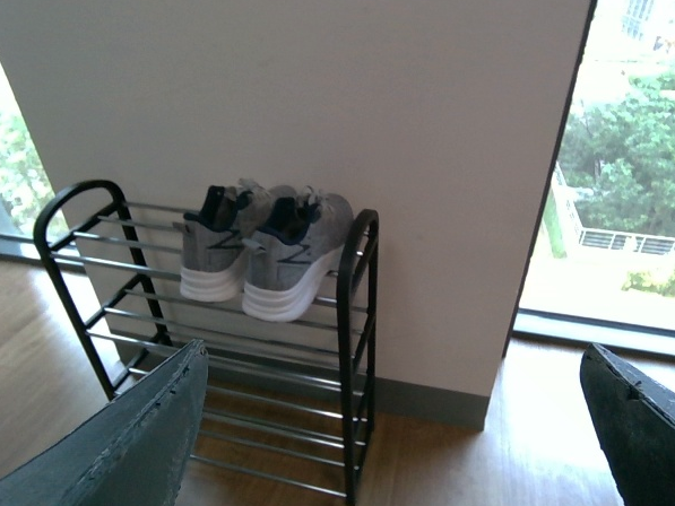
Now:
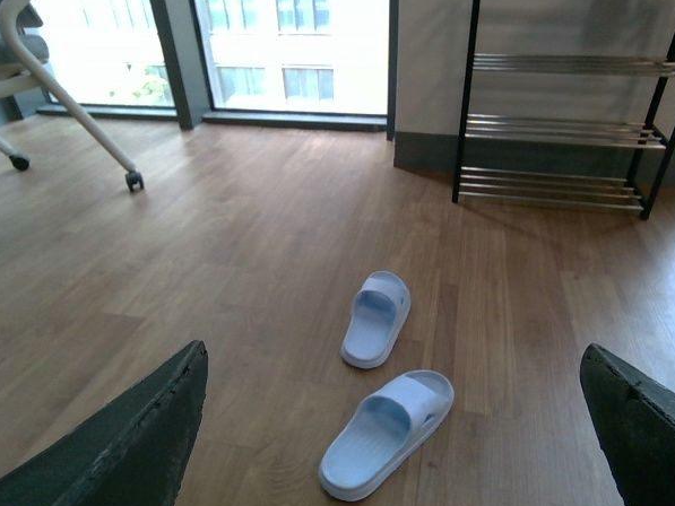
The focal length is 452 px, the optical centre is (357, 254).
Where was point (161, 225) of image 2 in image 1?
hidden
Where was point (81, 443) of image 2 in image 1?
on the gripper
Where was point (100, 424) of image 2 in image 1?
on the gripper
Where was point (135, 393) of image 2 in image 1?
on the gripper
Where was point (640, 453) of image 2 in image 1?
on the gripper
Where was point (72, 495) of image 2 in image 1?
on the gripper
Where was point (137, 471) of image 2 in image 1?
on the gripper
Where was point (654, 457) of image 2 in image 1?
on the gripper
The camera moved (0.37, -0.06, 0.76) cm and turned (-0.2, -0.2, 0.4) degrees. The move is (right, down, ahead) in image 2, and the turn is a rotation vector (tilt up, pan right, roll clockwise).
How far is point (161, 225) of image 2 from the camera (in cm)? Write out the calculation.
Match in image 1: hidden, so can't triangulate
Depth ≈ 118.3 cm
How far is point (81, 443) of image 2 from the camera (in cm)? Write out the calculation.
Match in image 1: it moves with the camera, so can't triangulate
Depth ≈ 6.7 cm
